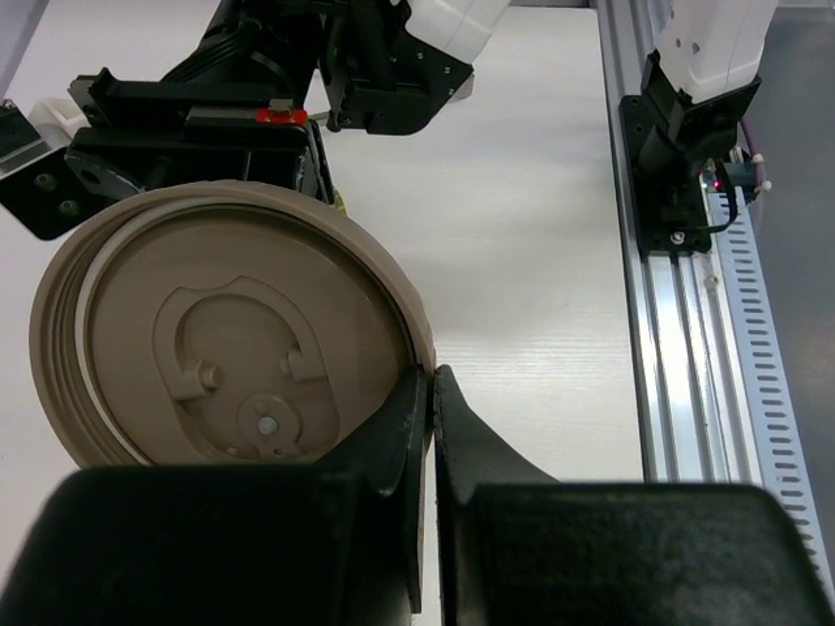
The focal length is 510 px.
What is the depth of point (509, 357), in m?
0.469
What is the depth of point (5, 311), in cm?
48.8
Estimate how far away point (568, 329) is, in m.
0.478
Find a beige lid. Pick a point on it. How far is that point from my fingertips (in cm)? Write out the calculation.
Where the fingertips would meet: pixel (427, 379), depth ≈ 14.9 cm
Beige lid: pixel (222, 322), depth ≈ 14.9 cm
Forward = object depth − fingertip depth = 14.9 − 14.9 = 0.0 cm
Right of the fingertips ≈ -6.0 cm
Down from the fingertips ≈ -1.6 cm
Total distance = √(forward² + right² + down²) = √(0.0² + (-6.0)² + (-1.6)²) = 6.2 cm
